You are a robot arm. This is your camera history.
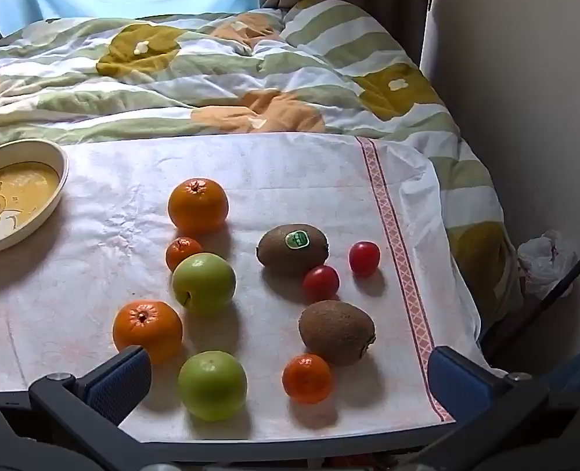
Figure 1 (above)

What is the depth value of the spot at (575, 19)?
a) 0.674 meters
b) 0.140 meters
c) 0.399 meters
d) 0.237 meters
a

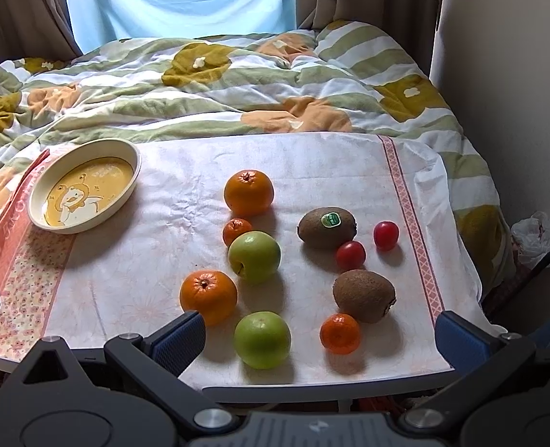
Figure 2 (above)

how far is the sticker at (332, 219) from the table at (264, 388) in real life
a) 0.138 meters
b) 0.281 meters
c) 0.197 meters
c

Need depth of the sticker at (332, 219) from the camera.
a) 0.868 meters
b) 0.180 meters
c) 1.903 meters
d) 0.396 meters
d

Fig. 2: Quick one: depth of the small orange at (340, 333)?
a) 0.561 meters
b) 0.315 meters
b

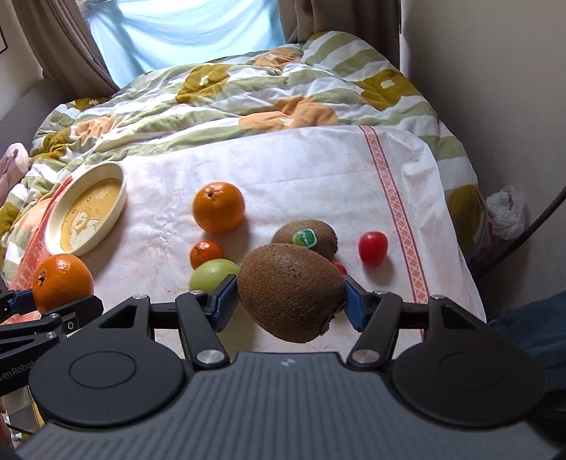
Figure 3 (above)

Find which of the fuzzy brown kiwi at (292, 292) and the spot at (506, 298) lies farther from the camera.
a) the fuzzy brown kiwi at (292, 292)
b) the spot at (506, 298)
b

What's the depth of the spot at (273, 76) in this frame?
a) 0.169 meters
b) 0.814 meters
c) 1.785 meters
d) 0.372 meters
b

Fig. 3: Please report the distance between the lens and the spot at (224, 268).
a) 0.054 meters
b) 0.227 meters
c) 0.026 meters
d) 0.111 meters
b

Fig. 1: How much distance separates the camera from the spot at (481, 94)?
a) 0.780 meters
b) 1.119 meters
b

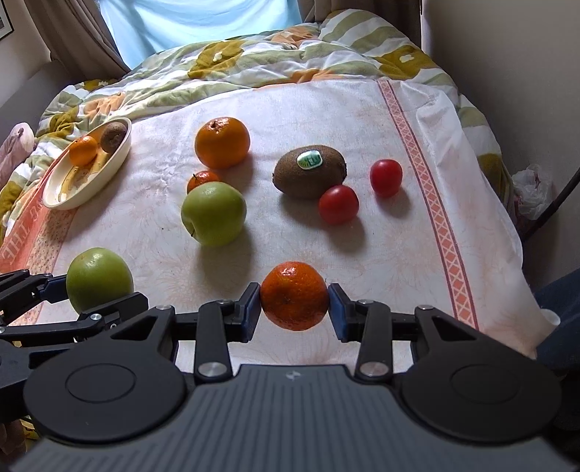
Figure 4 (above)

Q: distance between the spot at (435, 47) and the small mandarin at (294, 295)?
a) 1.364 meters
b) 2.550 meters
a

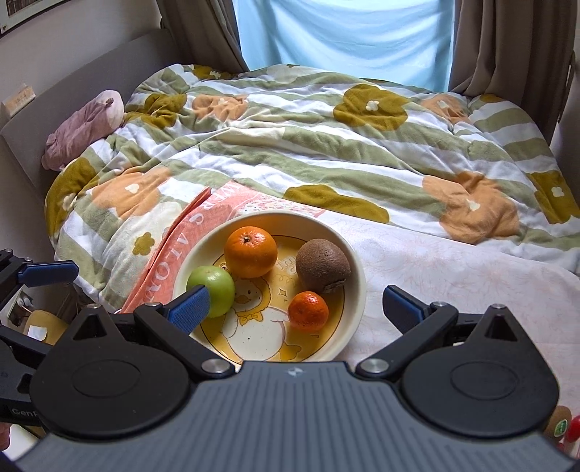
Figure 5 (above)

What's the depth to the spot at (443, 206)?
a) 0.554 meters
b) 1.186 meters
a

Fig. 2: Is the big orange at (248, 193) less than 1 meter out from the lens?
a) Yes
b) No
a

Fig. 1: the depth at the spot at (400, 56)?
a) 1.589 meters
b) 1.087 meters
b

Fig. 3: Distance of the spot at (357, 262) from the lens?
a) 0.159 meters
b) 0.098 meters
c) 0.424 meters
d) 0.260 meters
d

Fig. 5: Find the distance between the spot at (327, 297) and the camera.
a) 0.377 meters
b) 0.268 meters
b

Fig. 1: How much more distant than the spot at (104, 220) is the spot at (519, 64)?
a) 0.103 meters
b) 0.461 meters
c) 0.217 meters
b

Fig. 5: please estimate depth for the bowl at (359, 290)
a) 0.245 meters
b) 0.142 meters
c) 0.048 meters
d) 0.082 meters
a

